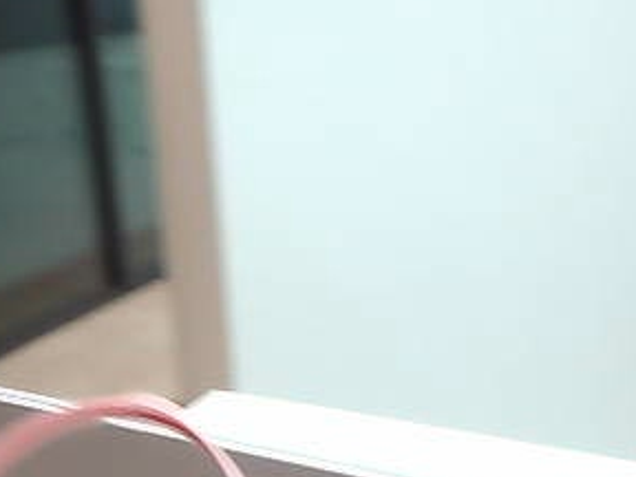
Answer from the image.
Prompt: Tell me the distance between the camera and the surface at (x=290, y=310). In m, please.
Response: 2.09

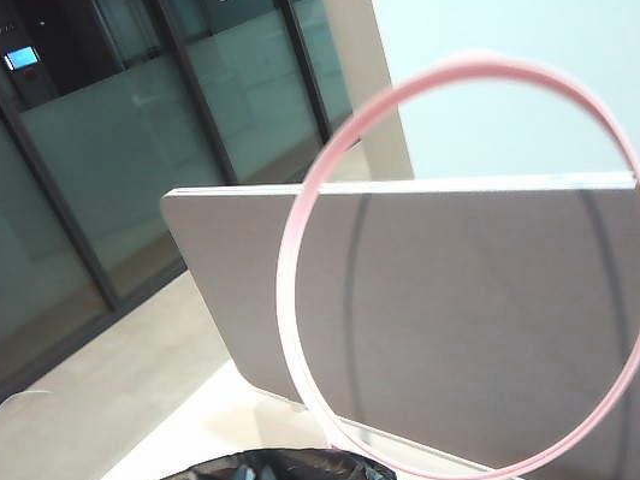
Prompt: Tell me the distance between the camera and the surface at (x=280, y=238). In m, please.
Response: 0.57

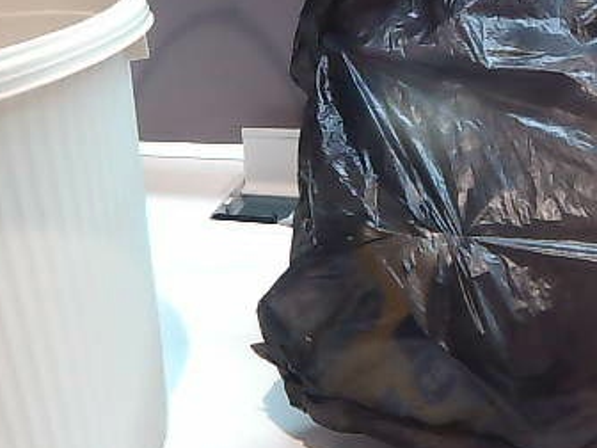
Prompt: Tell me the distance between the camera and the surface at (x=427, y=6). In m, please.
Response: 0.46

